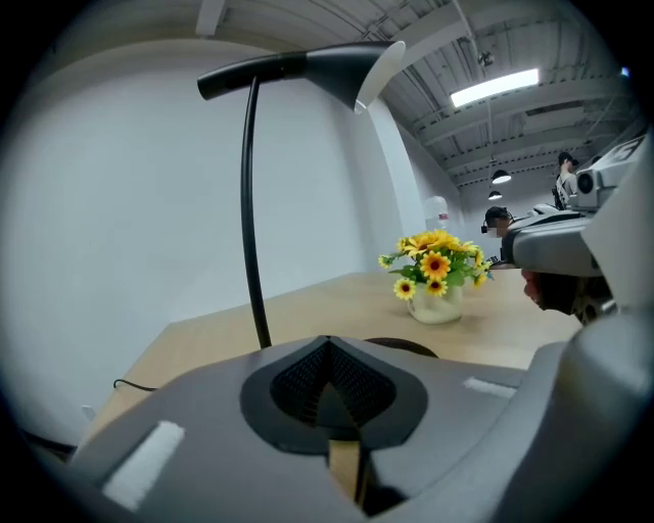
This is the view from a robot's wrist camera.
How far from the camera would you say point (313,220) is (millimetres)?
about 940 mm
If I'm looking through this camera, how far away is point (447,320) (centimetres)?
about 22.6 cm
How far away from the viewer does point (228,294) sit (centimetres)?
about 62.3 cm
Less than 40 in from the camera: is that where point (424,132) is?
nope
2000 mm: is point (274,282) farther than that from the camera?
nope
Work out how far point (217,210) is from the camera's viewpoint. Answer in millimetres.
about 611 mm
